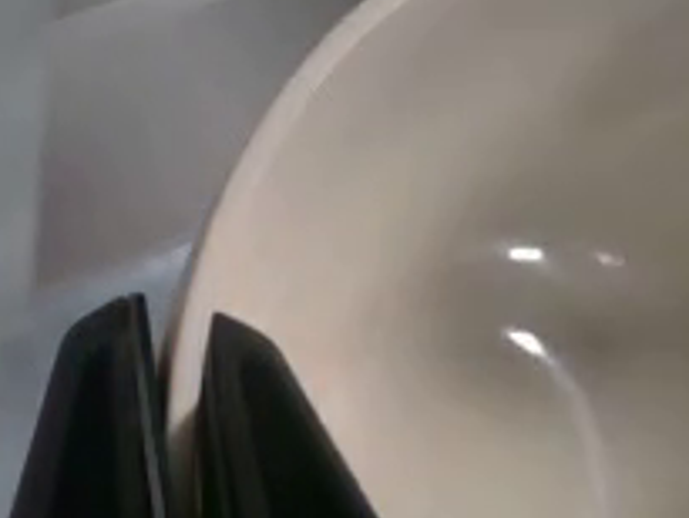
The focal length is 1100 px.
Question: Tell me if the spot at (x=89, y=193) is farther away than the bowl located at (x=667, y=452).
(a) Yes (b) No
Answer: a

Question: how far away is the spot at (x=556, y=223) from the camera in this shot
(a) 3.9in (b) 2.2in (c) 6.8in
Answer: c

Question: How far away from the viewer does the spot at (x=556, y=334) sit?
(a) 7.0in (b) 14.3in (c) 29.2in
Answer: a

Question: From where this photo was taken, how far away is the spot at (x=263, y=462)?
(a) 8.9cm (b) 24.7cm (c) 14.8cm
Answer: a

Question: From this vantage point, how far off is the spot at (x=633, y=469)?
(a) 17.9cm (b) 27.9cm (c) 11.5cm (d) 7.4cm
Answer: a

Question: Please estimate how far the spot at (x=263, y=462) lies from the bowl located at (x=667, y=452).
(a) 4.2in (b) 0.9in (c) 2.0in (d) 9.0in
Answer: a

